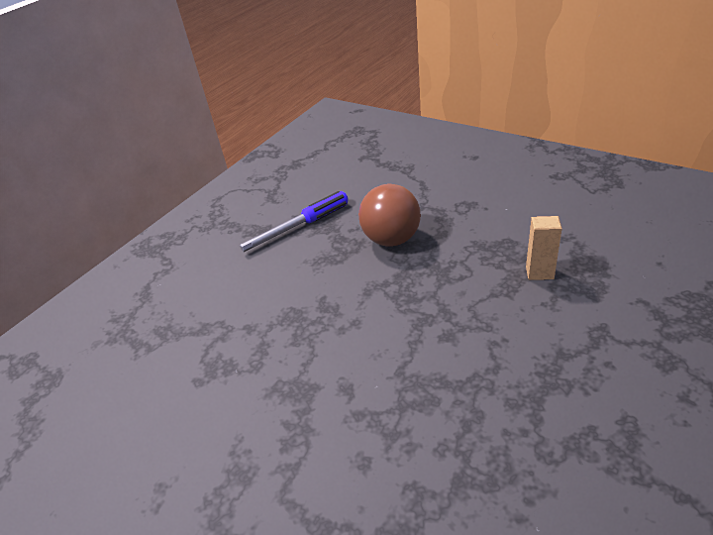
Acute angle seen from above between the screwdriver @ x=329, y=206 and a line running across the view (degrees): 36
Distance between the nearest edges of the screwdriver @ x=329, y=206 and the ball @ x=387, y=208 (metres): 0.045
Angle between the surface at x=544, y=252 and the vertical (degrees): 0
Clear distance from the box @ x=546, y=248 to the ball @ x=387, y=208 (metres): 0.098
